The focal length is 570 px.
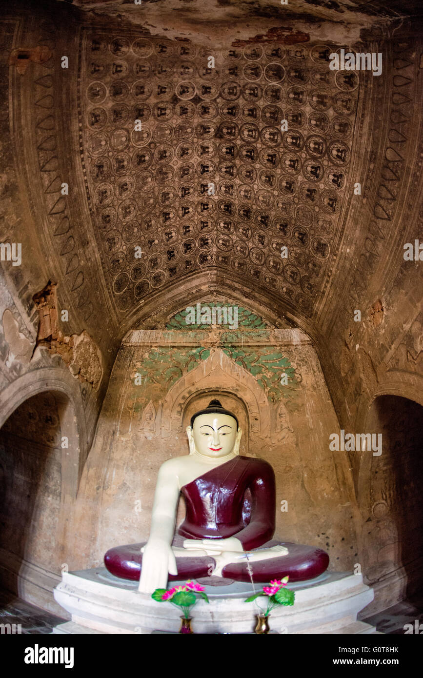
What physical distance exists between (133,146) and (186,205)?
128 cm

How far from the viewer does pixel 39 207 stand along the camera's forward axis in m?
5.66

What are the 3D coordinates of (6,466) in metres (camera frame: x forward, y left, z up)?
(8.16, 2.92, -1.81)

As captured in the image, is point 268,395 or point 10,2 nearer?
point 10,2

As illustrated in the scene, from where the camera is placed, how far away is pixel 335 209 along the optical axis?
640 cm

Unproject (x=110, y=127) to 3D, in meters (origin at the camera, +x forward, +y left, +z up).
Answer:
(5.91, 1.05, 2.18)

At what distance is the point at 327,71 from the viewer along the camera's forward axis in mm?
5402

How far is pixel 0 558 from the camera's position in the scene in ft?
25.9

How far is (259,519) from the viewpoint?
597 cm

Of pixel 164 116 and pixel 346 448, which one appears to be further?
pixel 346 448

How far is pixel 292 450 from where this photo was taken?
7.65m

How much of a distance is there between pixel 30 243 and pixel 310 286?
3.58 metres

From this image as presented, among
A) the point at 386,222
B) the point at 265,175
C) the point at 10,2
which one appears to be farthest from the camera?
the point at 265,175

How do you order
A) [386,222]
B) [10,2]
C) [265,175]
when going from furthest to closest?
[265,175] > [386,222] > [10,2]

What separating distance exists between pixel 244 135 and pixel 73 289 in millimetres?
2618

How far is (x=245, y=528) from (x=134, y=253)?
3.69 metres

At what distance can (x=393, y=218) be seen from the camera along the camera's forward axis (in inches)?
221

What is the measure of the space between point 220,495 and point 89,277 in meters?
2.99

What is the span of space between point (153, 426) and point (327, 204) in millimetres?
3664

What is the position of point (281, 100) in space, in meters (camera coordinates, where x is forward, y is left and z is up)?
(5.88, -0.71, 2.45)

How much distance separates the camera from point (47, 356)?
20.7 feet

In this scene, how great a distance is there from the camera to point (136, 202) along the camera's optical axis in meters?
6.87
